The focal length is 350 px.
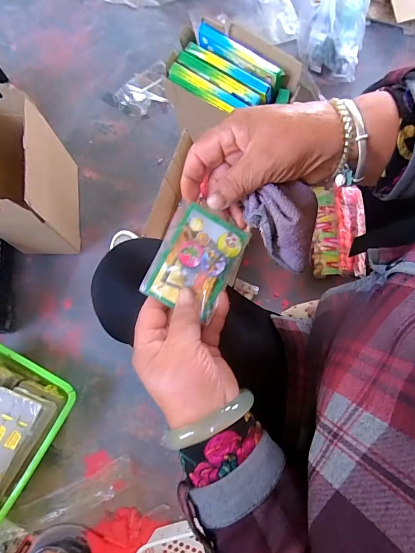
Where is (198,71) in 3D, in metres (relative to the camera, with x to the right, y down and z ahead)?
(-0.011, -0.388, 0.733)

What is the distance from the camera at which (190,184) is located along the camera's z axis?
0.971ft

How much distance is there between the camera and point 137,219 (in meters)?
0.88

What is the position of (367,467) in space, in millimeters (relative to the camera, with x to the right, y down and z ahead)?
(84, 101, 164)

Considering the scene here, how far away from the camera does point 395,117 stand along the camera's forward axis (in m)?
0.25

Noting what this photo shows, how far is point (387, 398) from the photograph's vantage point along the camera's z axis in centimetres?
18.2

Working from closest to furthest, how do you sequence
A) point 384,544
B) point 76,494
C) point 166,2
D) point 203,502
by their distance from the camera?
point 384,544
point 203,502
point 76,494
point 166,2

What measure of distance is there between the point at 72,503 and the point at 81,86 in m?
1.01

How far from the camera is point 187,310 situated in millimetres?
272

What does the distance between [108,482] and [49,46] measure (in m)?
1.13

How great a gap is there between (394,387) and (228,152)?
20.9 cm

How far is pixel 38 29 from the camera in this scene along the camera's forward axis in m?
1.11

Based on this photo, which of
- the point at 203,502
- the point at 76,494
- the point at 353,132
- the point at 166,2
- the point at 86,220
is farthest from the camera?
the point at 166,2

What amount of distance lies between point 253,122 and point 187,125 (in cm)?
56.8

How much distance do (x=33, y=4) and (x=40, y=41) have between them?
0.445ft

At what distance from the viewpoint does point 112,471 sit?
0.69 meters

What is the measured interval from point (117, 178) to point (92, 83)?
0.947 feet

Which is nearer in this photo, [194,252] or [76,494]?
[194,252]

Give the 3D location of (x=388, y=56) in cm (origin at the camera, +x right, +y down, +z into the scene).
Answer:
(50.3, -59.3, 99.1)

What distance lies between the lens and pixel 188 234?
295 mm

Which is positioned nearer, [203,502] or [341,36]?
[203,502]

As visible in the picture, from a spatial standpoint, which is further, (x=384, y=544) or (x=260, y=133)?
(x=260, y=133)

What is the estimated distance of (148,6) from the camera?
1095 mm
